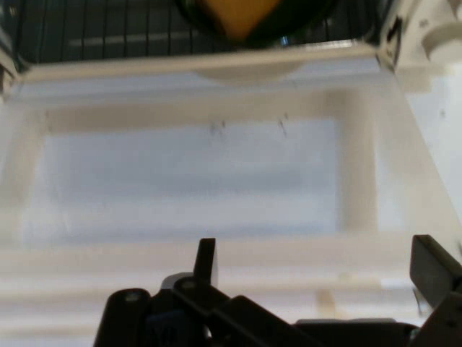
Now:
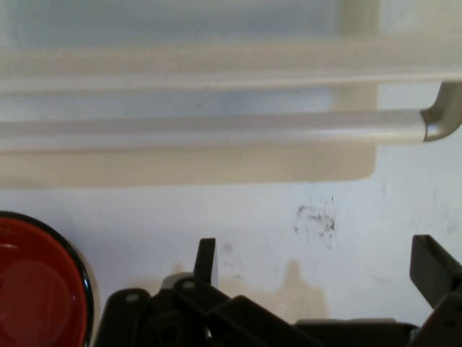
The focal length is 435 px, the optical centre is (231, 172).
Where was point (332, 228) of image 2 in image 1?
out of view
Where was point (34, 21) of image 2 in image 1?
[72, 185]
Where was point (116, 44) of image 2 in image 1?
[143, 204]
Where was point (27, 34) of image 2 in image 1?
[65, 197]
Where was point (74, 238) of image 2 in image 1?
out of view
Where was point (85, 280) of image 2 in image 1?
out of view
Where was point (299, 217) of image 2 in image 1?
out of view
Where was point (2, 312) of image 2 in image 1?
out of view
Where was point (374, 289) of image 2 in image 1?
out of view
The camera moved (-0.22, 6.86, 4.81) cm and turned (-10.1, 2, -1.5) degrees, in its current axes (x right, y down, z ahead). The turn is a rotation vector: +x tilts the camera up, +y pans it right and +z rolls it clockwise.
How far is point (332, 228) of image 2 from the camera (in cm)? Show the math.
Match in image 1: out of view, so can't triangulate
Depth ≈ 37.3 cm
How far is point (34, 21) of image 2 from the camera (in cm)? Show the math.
Match in image 1: (72, 185)
Lens distortion: small
Without the rotation = (72, 185) rotated by (10.1, -2, 1.5) degrees = (53, 103)
Shift in y = 103 − 21 = 82 px
Pixels from centre = 103 − 172 = -69 px
Depth = (focal length × move down − pixels from centre × move ahead) ÷ shift = (435 × 6.86 − (-69) × 4.81) ÷ 82 = (2984.1 − (-331.89)) ÷ 82 = 3315.99 ÷ 82 = 40.4 cm
